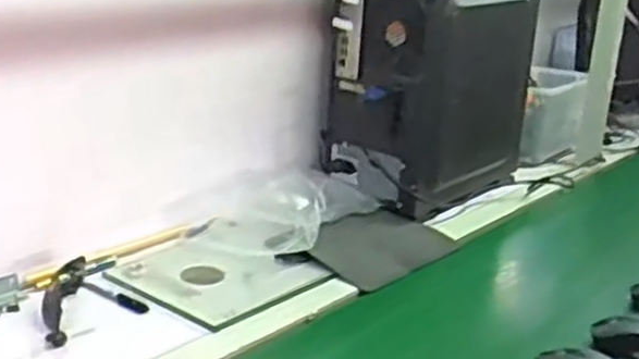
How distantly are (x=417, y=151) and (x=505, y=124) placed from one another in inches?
10.95

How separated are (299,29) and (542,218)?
0.63 meters

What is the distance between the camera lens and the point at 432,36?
1.24 meters

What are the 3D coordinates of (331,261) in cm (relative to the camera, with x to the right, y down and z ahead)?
(1.6, 11.1, 116.3)

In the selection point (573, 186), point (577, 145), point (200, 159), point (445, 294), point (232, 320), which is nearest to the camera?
point (232, 320)

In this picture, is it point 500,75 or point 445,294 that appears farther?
point 500,75

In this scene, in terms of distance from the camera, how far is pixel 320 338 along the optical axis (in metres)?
1.01

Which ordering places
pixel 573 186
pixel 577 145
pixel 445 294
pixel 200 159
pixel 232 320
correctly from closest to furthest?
pixel 232 320, pixel 445 294, pixel 200 159, pixel 573 186, pixel 577 145

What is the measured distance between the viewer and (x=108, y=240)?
3.812 feet

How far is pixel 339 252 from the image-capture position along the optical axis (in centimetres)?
117.3

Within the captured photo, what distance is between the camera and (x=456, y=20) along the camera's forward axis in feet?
4.12

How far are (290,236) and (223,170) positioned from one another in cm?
17.6

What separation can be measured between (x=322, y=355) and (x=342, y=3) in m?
0.58

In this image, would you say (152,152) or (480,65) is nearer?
(152,152)

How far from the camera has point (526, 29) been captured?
1413 mm

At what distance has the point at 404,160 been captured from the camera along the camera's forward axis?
1305 millimetres

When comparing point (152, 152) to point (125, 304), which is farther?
point (152, 152)

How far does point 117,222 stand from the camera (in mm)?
1167

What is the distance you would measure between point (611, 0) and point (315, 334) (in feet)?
3.14

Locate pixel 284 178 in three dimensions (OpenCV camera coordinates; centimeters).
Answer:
(-5.4, -0.1, 133.1)

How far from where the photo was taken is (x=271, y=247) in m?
1.20

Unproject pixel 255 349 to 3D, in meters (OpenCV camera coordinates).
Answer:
(-0.072, 0.191, 0.972)

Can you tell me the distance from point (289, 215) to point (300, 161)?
0.18 metres
